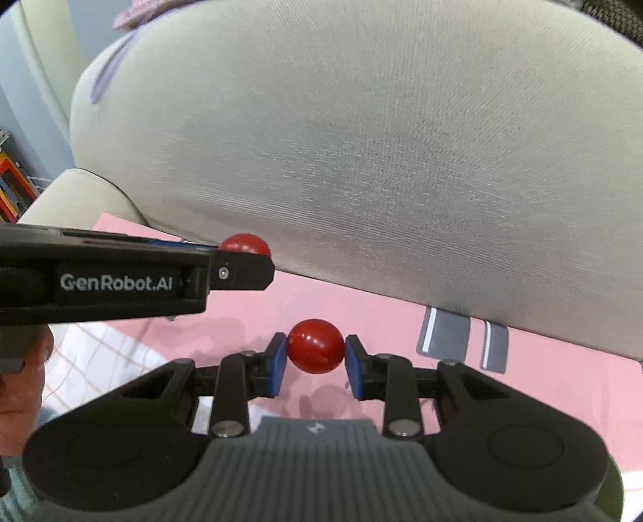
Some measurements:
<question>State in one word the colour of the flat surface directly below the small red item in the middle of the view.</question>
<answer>Pink</answer>
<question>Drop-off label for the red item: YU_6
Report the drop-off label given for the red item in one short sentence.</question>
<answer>The drop-off label for the red item is YU_6.</answer>
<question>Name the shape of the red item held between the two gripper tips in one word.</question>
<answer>Round</answer>
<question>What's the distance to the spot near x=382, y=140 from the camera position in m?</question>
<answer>Roughly 0.204 m</answer>
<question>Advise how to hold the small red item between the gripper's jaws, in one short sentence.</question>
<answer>Grip it gently so its skin doesn't split.</answer>
